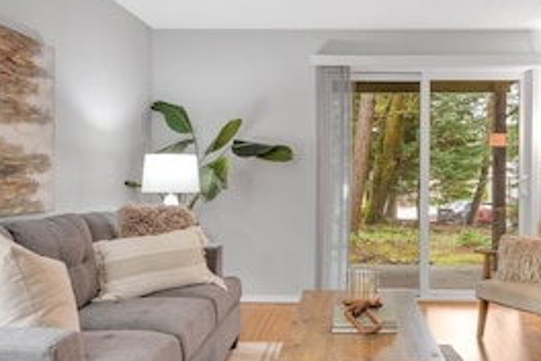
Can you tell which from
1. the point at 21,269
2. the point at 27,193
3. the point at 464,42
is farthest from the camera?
the point at 464,42

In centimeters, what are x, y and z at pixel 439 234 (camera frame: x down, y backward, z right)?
(48, -525, 152)

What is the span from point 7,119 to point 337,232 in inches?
113

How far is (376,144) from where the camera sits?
5.29 meters

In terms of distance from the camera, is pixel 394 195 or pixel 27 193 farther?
pixel 394 195

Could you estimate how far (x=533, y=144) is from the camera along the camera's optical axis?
5.01 metres

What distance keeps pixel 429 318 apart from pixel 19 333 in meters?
3.40

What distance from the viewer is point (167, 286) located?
334 cm

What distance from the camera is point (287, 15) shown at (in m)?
4.79

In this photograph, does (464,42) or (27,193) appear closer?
(27,193)

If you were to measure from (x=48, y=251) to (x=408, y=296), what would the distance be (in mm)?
1779

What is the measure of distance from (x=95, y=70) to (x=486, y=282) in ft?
9.96

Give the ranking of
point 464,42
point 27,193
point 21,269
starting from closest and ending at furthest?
point 21,269, point 27,193, point 464,42

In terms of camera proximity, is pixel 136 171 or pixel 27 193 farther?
pixel 136 171

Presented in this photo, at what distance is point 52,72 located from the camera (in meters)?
3.65

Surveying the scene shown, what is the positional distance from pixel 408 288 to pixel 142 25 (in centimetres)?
320

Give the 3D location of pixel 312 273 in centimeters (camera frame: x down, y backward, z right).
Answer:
(81, -522, 39)

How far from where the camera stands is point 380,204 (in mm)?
5330

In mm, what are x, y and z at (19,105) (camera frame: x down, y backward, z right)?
(-384, -3278, -1267)

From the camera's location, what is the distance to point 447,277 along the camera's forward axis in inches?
207

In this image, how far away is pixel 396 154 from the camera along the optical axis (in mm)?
5259

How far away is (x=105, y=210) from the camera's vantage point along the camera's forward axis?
455 centimetres

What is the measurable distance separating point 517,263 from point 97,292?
261cm
